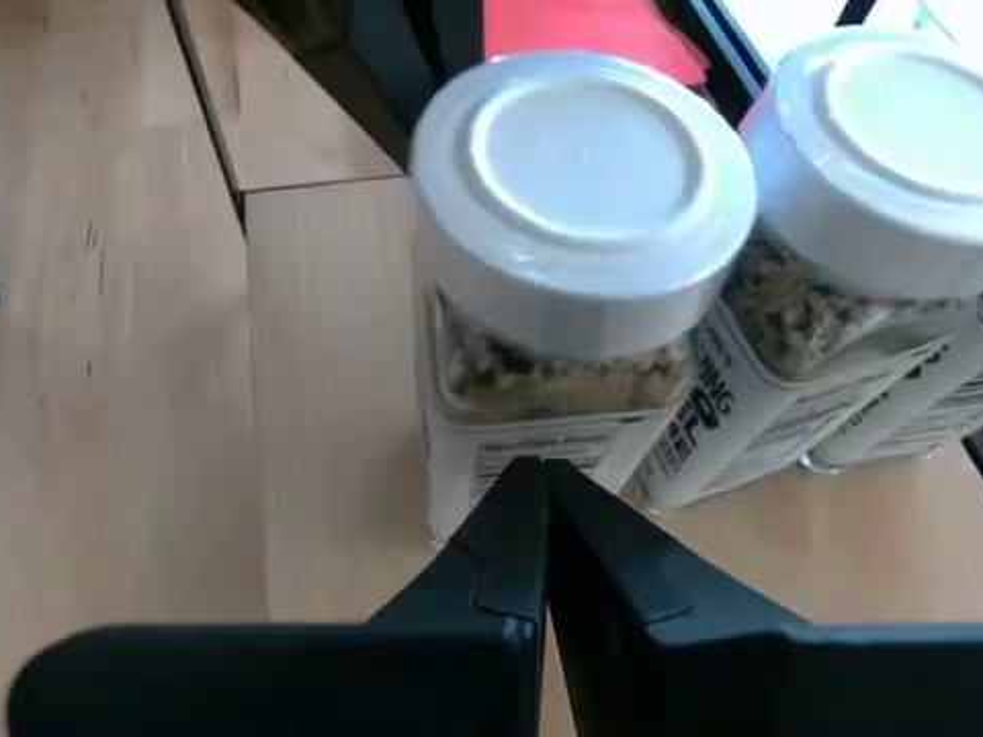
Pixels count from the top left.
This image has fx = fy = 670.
[request] To grasp the white cap at (580,166), what opening width is needed?
[reply] 42 mm
[request] Where along the depth axis is the white-lidded spice jar at (916,160), counting from the camera?
[reply] 88 mm
